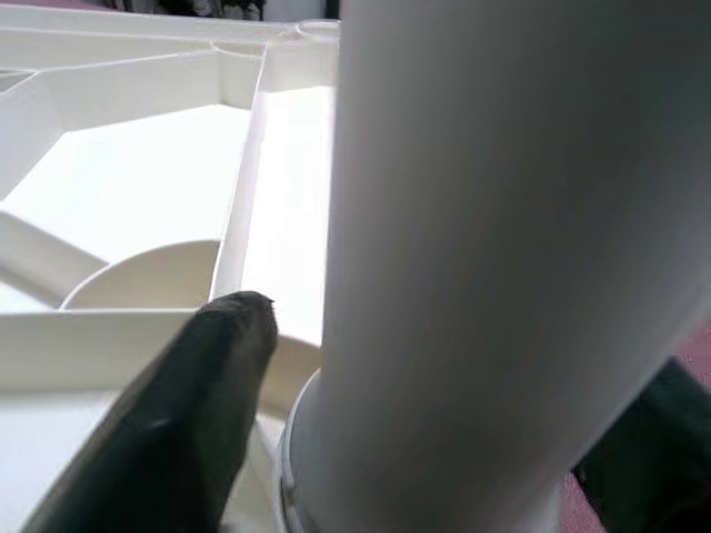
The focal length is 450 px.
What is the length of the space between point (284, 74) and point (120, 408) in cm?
30.7

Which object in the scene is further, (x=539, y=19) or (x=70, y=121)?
(x=70, y=121)

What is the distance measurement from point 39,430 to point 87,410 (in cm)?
1.1

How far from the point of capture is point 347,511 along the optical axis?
68 millimetres

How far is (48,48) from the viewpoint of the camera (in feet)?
0.993

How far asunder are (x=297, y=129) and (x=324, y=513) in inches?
9.66

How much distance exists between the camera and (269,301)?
9.9 cm

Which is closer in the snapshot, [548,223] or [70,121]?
[548,223]

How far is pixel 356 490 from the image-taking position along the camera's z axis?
0.218 feet

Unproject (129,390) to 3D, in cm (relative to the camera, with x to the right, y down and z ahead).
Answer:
(-3.3, 1.9, 6.3)

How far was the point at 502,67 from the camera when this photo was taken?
4.3cm

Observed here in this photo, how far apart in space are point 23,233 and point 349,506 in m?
0.163

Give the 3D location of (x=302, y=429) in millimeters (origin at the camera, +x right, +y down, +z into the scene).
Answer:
(-10, 31, 79)

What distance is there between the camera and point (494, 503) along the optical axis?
65 millimetres

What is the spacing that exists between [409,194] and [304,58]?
0.316 metres

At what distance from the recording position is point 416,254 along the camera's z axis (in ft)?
0.171

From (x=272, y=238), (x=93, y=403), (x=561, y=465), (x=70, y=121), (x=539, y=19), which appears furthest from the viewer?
(x=70, y=121)

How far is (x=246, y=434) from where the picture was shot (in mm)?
74

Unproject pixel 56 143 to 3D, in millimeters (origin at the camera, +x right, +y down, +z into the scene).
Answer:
(-173, -65, 254)

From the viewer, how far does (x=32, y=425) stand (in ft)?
0.373

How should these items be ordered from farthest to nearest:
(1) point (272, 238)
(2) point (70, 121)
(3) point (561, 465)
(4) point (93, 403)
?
(2) point (70, 121)
(1) point (272, 238)
(4) point (93, 403)
(3) point (561, 465)

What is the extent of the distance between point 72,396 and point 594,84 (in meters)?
0.139

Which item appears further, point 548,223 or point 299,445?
point 299,445
